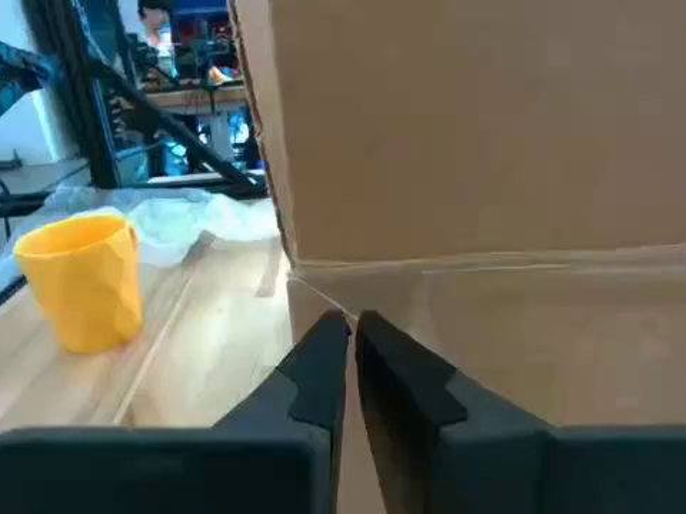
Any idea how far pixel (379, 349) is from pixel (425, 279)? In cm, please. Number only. 5.0
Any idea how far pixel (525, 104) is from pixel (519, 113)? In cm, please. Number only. 0.2
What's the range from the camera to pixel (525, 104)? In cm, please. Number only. 11.5
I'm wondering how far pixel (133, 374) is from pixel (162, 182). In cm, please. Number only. 40.2
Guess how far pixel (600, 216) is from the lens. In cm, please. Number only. 12.5
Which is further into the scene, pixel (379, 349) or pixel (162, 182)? pixel (162, 182)
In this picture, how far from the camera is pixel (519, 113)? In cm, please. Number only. 11.6
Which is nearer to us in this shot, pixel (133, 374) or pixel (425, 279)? pixel (425, 279)
